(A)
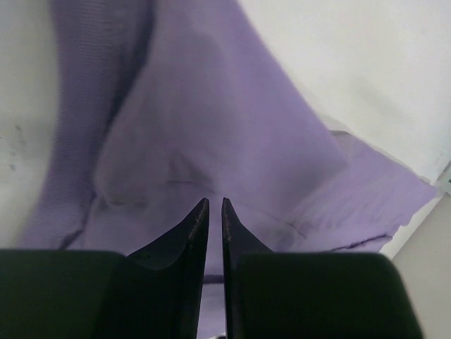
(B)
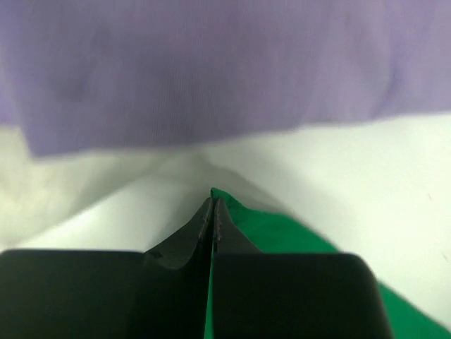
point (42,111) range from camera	7.6 centimeters.
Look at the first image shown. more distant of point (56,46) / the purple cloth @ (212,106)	The purple cloth @ (212,106).
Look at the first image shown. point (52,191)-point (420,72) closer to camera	Point (52,191).
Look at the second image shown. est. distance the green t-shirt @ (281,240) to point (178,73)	13.4 centimeters.
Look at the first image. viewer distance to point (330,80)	19.6 centimeters.
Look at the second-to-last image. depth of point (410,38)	22.5 centimeters.
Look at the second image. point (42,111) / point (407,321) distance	32.4 centimeters.
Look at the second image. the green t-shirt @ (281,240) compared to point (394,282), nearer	The green t-shirt @ (281,240).
